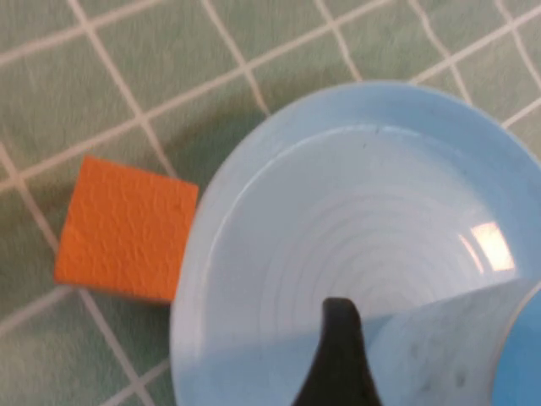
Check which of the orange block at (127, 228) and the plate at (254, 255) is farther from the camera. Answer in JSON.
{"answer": "plate"}
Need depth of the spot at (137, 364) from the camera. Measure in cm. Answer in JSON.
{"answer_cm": 17.9}
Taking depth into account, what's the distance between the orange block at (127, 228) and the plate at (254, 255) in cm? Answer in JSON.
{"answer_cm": 5.9}
